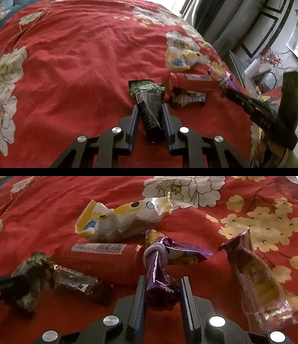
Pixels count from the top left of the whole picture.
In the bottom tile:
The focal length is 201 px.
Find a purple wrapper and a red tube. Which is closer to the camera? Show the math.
Purple wrapper: at (157, 267), depth ≈ 11.8 cm
Red tube: at (100, 256), depth ≈ 15.2 cm
Compare the depths: 11.8 < 15.2
Closer: purple wrapper
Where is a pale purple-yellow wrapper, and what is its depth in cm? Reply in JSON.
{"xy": [260, 283], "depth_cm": 12.2}
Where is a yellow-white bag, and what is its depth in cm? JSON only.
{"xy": [123, 220], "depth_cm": 19.2}
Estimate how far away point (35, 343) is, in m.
0.055
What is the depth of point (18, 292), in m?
0.148
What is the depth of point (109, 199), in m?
0.275
